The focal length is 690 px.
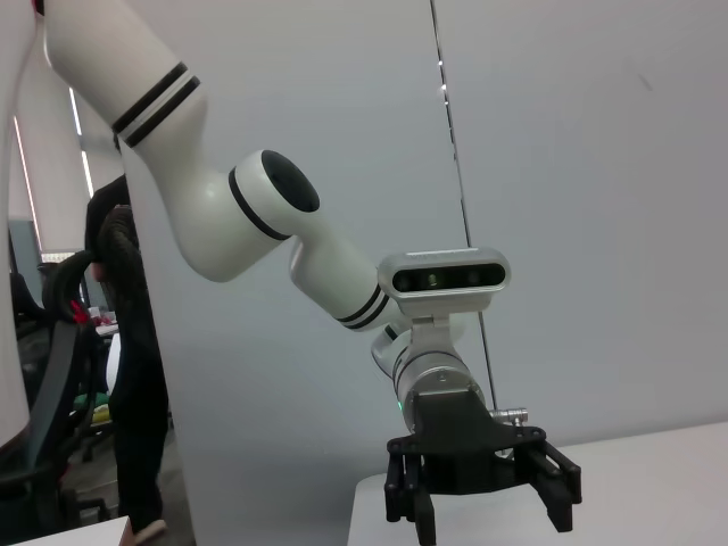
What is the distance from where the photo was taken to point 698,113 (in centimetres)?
84.8

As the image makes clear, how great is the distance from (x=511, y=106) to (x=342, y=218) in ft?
0.822

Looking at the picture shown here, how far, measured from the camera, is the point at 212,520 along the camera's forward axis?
89.1 cm

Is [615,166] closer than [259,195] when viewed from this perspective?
No

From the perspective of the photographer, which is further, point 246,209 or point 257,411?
point 257,411

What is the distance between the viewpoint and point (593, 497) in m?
0.694

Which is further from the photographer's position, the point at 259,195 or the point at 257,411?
the point at 257,411

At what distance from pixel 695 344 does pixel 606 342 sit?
0.107 meters

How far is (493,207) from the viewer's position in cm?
86.2

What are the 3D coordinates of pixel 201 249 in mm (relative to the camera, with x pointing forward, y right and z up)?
(503, -124, 18)

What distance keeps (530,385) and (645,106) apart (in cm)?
37.1

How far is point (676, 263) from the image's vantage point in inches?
33.66

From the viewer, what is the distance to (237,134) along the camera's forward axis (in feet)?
2.836

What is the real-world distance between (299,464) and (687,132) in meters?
0.636

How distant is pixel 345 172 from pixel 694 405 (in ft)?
1.706

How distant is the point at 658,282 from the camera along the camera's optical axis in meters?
0.857

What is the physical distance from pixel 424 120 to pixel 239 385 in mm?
409

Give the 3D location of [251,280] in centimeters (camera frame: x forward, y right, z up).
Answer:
(87.4, -15.2, -0.7)

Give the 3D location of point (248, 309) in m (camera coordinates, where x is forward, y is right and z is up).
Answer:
(0.878, -0.157, -0.045)

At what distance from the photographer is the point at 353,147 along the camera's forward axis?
86.1cm

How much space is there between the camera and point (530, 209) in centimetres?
86.0
